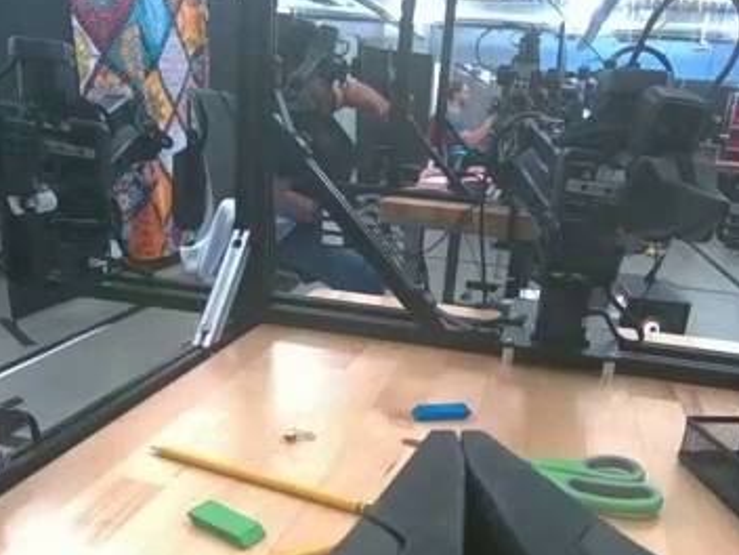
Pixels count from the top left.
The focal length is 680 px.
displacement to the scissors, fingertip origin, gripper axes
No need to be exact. 5 in to the right; 8 in down; 13 in forward
